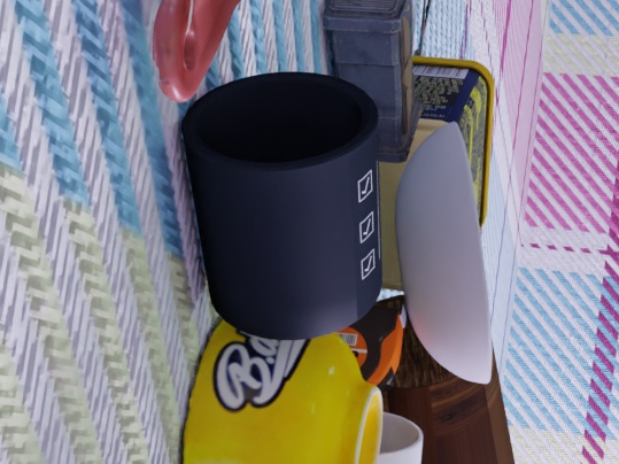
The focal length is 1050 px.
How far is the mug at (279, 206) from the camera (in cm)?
41.9
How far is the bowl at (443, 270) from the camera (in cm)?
60.4
